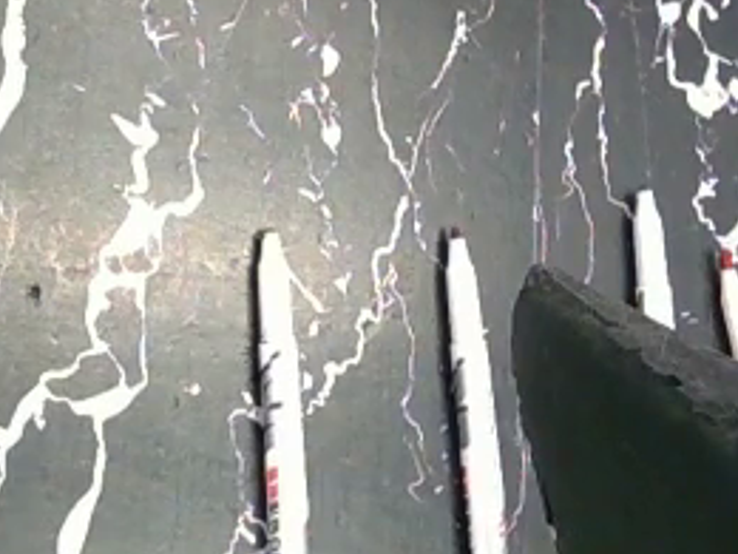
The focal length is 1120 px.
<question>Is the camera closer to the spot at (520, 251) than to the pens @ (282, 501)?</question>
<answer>Nope</answer>
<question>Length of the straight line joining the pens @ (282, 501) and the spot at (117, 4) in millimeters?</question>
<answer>About 139 millimeters</answer>
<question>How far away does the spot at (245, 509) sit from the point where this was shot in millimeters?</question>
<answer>About 299 millimeters</answer>
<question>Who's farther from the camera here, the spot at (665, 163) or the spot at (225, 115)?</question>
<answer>The spot at (665, 163)</answer>
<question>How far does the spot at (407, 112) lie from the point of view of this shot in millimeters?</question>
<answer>About 330 millimeters</answer>
